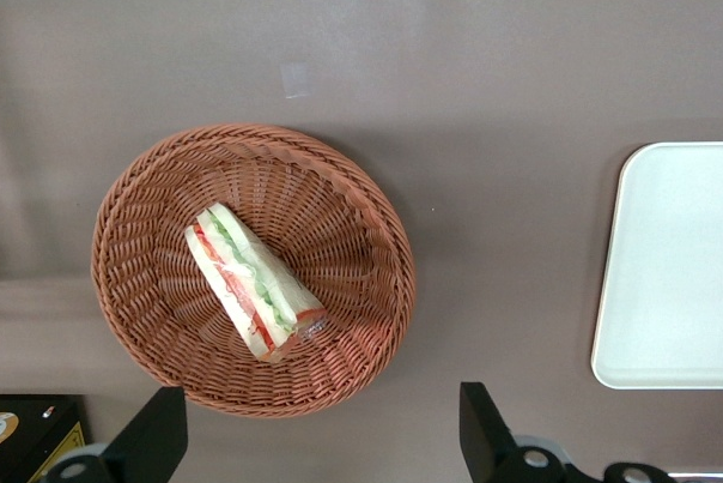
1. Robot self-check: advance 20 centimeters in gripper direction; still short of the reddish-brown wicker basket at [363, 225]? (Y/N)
Y
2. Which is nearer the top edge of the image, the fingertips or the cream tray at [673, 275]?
The cream tray at [673, 275] is nearer the top of the image than the fingertips.
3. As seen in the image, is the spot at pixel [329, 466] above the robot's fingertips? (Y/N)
N.
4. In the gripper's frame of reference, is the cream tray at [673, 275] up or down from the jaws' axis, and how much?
The gripper should go 5 centimeters down.
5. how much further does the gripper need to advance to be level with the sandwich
Around 22 centimeters to go.
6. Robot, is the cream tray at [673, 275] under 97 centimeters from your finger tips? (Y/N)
Y
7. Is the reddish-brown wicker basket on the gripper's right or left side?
Hmm, right.
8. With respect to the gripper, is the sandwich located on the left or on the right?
For the sandwich, it's left.
